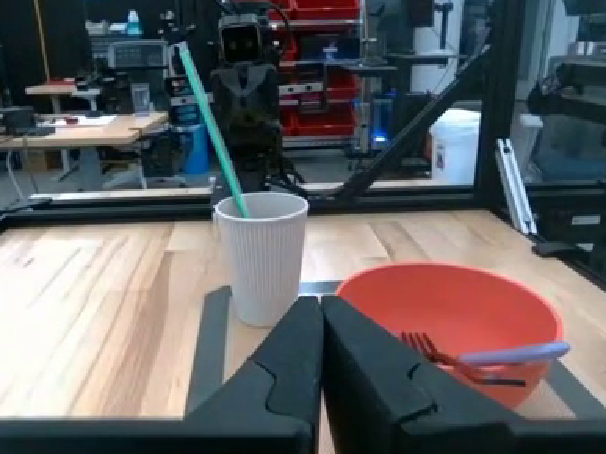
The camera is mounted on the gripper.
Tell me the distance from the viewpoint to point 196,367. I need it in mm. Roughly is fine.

405mm

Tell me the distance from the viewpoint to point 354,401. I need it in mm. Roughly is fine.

77mm

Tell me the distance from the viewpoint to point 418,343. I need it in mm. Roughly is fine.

404mm

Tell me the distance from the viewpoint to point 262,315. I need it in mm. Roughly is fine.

460mm

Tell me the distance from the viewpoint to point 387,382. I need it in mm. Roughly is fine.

68mm

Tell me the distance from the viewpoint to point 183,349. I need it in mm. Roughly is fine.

427mm

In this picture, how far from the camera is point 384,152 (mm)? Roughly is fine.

767mm

